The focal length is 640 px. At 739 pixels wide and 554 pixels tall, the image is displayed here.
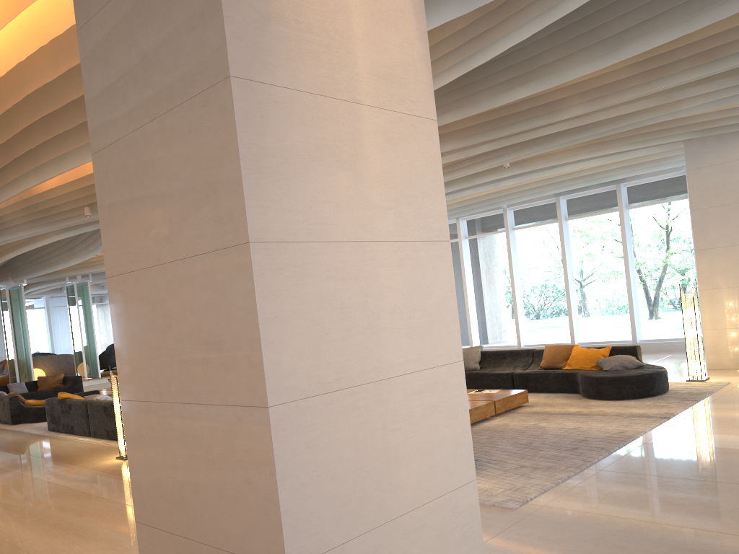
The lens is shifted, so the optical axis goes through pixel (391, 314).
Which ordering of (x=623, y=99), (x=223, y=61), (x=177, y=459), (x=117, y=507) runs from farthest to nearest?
(x=623, y=99)
(x=117, y=507)
(x=177, y=459)
(x=223, y=61)

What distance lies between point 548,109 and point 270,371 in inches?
238

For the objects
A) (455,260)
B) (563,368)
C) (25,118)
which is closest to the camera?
(25,118)

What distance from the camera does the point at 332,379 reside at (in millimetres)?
2655

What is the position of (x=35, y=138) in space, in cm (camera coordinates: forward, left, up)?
(679, 378, 187)

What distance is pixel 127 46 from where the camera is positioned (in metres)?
2.89

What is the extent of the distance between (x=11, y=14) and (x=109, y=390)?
12233mm

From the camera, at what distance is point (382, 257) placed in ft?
9.61

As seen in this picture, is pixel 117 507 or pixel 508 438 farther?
pixel 508 438

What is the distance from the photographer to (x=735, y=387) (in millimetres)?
8356

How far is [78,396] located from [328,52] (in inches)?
395

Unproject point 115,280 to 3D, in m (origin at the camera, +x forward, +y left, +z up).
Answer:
(3.18, 1.37, 0.16)

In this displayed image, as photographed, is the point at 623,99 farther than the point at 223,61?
Yes

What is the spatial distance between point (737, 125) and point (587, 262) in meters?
5.13

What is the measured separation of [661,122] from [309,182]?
8213 mm

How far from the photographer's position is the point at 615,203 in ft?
44.3

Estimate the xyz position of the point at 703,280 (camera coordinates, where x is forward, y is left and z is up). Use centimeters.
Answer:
(997, -485, 53)

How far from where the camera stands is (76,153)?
7132mm

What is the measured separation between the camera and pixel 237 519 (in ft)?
8.59

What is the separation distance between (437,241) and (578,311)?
11.7 metres

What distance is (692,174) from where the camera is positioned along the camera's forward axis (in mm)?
9935

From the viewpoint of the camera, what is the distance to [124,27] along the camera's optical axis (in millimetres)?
2892

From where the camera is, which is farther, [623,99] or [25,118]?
[623,99]
